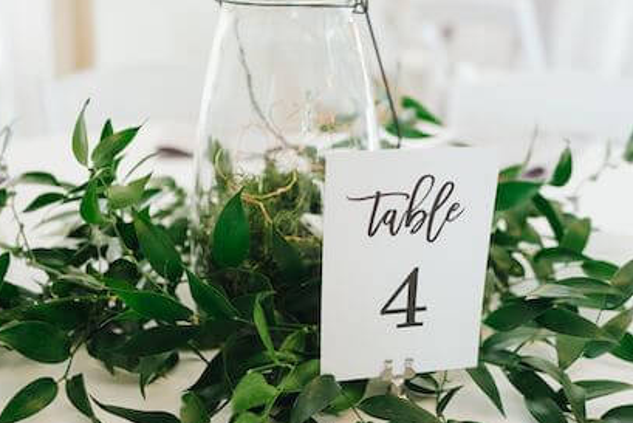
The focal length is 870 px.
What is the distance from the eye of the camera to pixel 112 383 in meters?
0.60

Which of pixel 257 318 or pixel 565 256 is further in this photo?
pixel 565 256

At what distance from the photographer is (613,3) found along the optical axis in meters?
3.04

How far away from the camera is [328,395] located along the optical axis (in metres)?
0.51

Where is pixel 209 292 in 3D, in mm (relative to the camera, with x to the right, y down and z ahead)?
(-64, 48, 518)

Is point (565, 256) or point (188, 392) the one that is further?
point (565, 256)

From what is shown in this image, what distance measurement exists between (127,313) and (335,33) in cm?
25

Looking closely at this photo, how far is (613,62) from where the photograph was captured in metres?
3.04

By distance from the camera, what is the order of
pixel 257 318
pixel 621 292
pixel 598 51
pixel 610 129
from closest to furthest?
pixel 257 318
pixel 621 292
pixel 610 129
pixel 598 51

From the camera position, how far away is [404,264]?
54cm

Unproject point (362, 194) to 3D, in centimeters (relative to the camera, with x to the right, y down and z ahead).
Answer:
(3, -1, 52)

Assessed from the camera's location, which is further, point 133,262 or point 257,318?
point 133,262

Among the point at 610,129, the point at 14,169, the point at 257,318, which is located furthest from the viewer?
the point at 610,129

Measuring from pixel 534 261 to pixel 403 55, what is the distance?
3.03 metres

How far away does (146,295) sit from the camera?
51cm

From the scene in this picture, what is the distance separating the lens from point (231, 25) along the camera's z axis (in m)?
0.63

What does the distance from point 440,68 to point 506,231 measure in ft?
8.20

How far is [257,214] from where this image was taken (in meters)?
0.60

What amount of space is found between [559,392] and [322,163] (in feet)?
0.72

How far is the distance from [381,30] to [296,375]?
249 cm

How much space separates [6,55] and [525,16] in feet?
5.49

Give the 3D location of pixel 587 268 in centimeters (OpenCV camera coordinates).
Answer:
(21, 4, 67)

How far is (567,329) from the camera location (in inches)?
22.5
